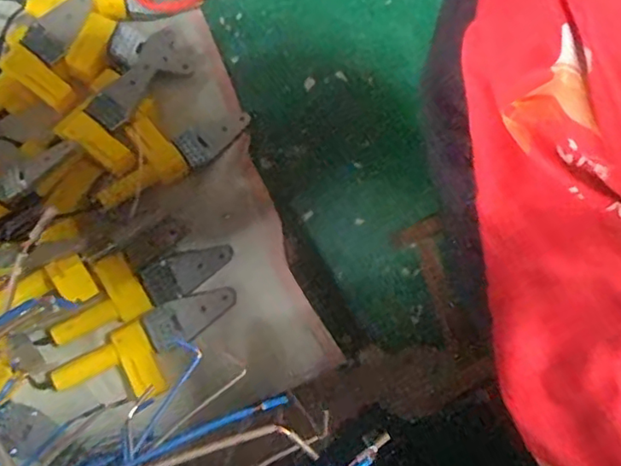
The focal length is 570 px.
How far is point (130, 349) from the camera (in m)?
0.811
